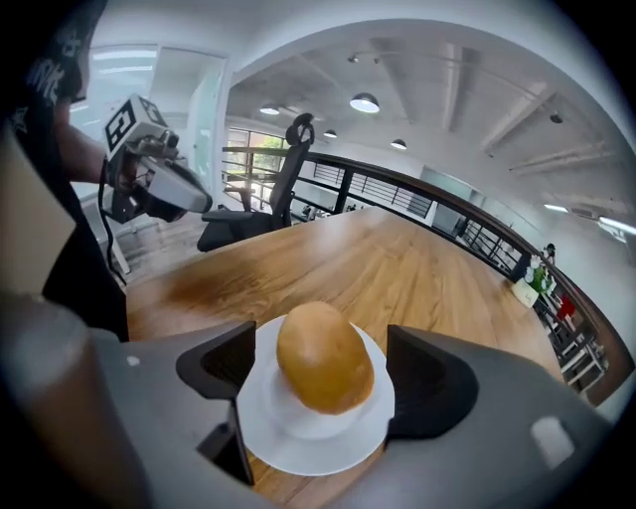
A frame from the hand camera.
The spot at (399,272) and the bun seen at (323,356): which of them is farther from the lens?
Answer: The spot at (399,272).
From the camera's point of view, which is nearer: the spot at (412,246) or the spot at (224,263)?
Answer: The spot at (224,263).
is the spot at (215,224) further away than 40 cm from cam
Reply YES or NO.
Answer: YES.
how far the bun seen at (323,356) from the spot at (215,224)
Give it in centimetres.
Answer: 113.0 cm.
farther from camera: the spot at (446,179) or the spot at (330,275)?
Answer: The spot at (446,179).
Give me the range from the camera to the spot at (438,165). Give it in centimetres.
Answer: 423.7 cm.
